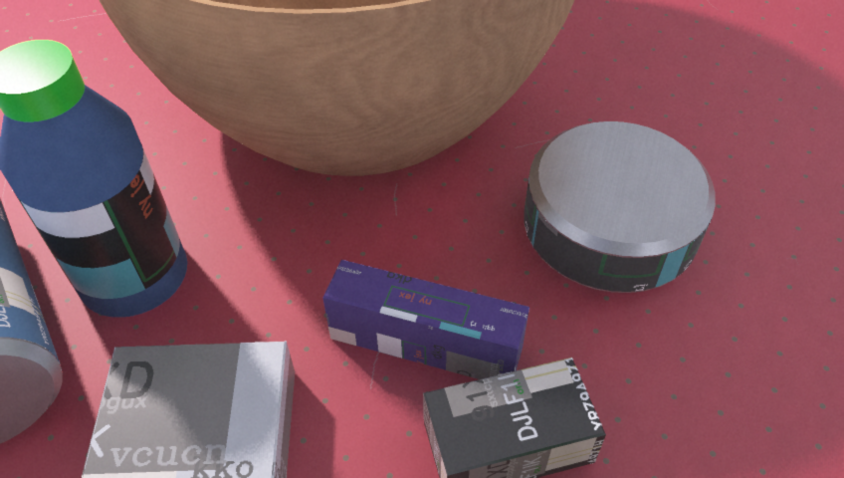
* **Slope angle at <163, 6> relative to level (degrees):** 88
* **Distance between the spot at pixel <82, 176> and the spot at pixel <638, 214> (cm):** 23
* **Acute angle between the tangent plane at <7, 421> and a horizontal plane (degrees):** 90
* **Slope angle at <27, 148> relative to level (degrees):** 62
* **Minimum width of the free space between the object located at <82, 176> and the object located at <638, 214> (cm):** 16
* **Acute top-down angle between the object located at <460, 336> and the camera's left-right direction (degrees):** 18
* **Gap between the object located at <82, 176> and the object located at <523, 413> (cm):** 13
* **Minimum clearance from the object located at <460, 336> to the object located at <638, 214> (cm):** 4
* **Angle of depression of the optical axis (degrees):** 51
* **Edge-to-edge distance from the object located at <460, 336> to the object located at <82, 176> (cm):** 8
